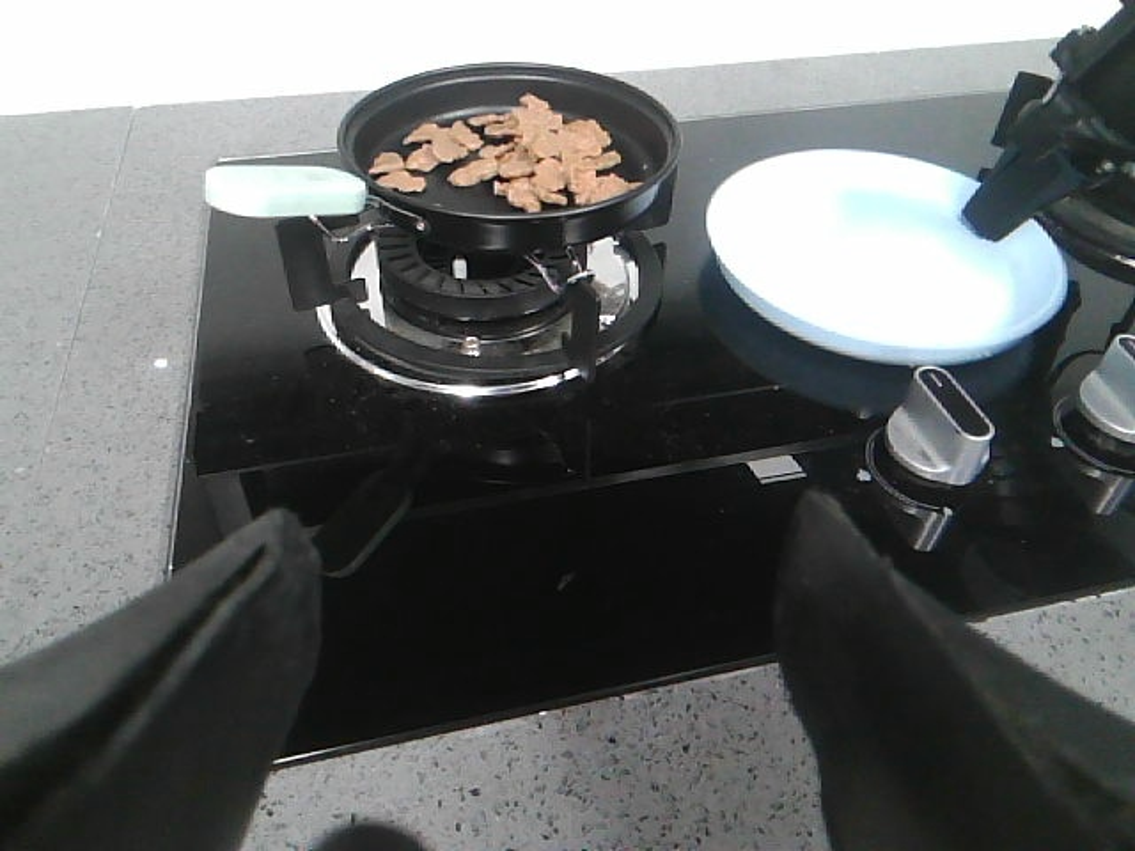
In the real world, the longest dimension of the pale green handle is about 2.5 in.
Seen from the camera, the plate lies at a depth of 19.8 in.
